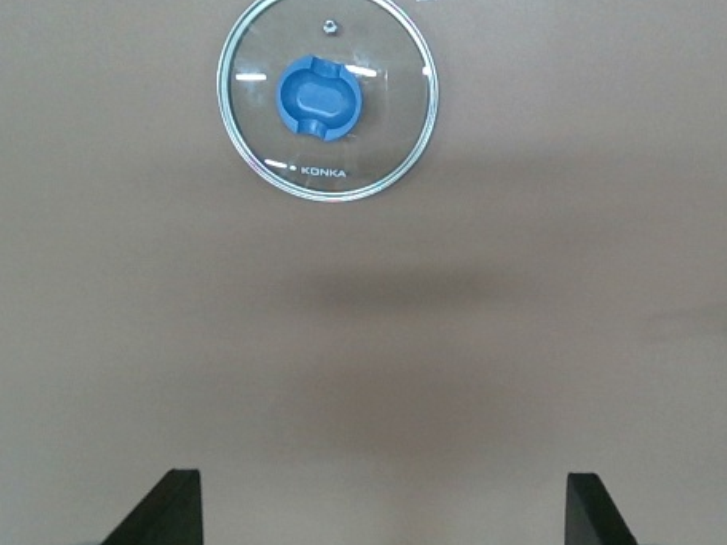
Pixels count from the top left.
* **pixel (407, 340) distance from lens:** 556 mm.
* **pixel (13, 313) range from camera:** 572 mm.
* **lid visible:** Yes.
